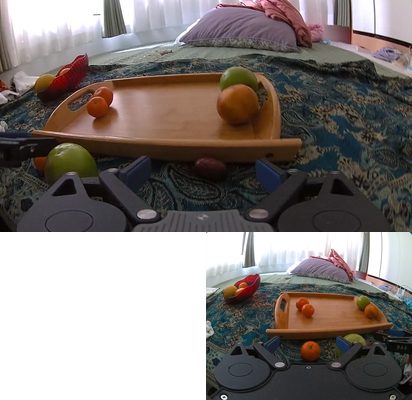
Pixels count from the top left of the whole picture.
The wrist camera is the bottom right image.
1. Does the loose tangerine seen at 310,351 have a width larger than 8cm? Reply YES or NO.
NO
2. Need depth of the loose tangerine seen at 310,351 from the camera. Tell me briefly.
About 14.8cm from the camera.
